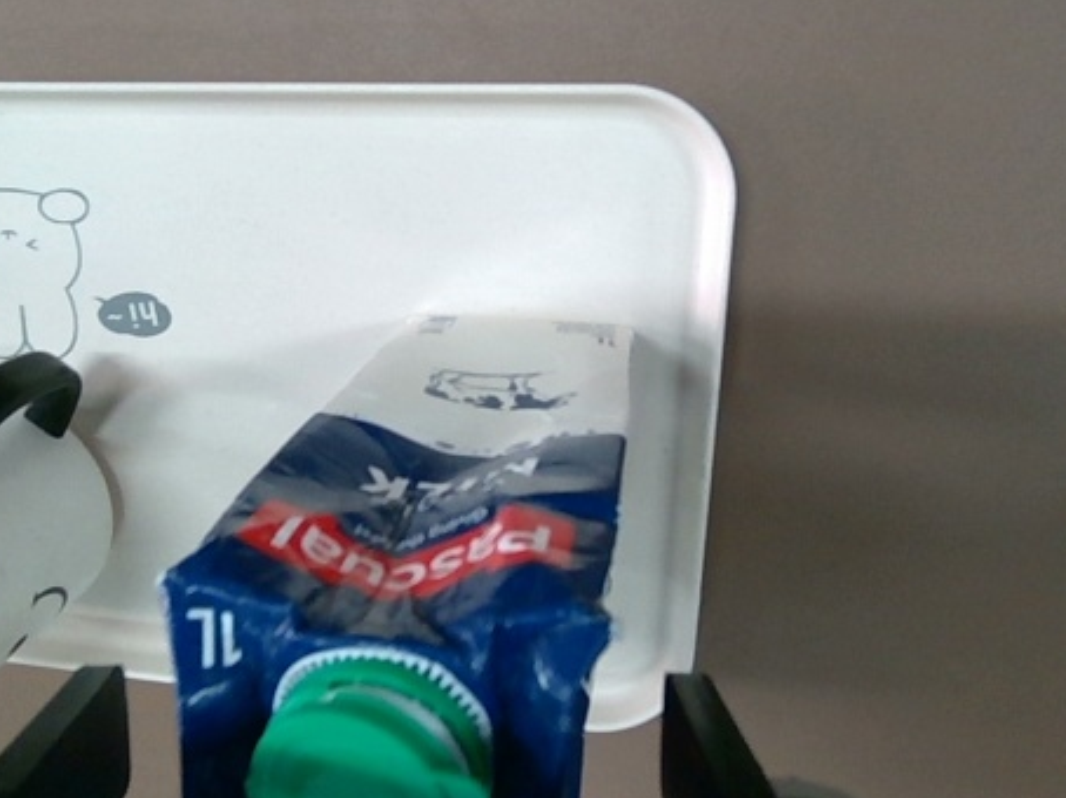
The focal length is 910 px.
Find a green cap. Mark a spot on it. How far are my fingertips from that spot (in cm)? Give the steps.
Where the fingertips would meet: at (403, 695), depth ≈ 16.4 cm
Green cap: at (367, 785), depth ≈ 11.4 cm
Ahead = object depth − fingertip depth = 11.4 − 16.4 = -5.0 cm
Right of the fingertips ≈ -0.1 cm
Down from the fingertips ≈ -0.7 cm
Distance = √(ahead² + right² + down²) = √((-5.0)² + (-0.1)² + (-0.7)²) = 5.0 cm
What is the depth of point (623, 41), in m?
0.278
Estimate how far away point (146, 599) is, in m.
0.351
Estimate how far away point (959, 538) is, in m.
0.296
